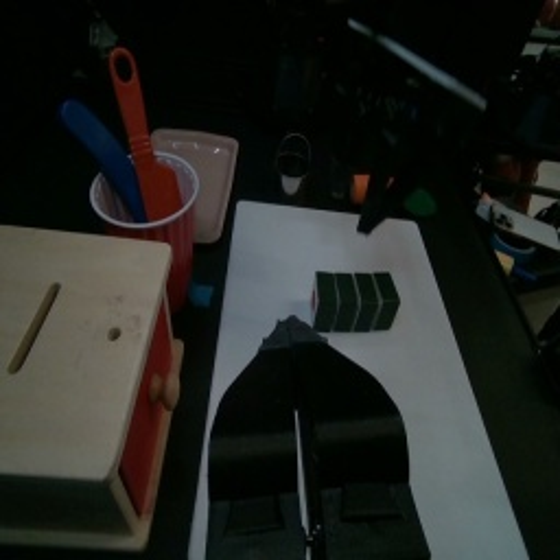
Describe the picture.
A black gripper reaches over a white sheet towards a row of dark green blocks, with a slotted wooden box and a red cup holding red and blue utensils to the left.
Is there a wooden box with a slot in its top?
Yes, there is a wooden box with a slot in its top.
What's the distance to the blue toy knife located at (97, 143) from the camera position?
0.293 m
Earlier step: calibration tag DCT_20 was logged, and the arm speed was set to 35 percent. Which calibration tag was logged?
The calibration tag logged was DCT_20.
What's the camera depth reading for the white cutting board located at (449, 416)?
0.324 m
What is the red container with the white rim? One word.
Cup
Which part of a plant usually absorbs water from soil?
The roots usually absorb water from the soil.
